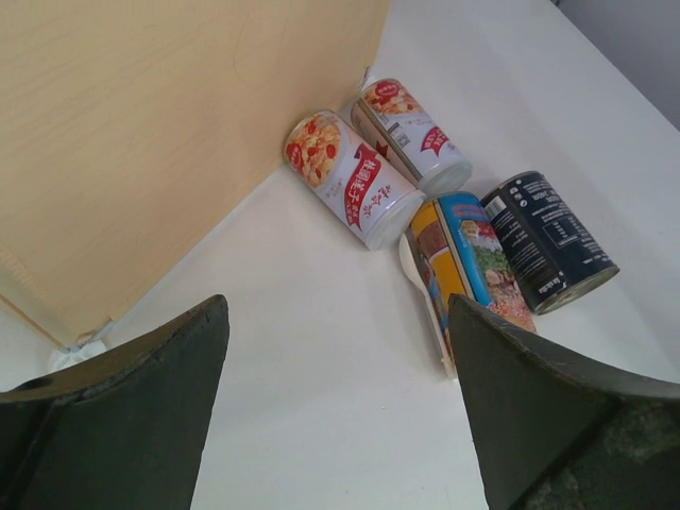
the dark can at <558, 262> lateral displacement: 7 in to the right
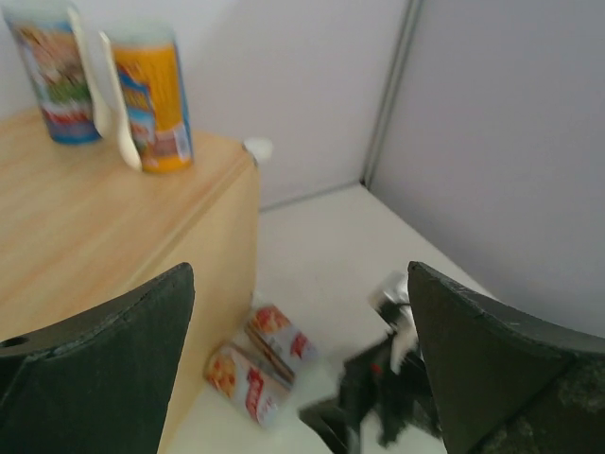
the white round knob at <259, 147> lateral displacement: 2 in to the left
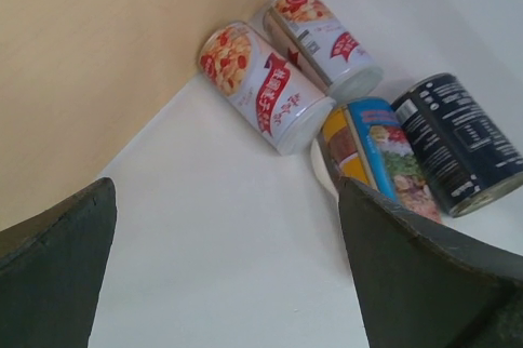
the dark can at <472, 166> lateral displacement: 8 in to the right
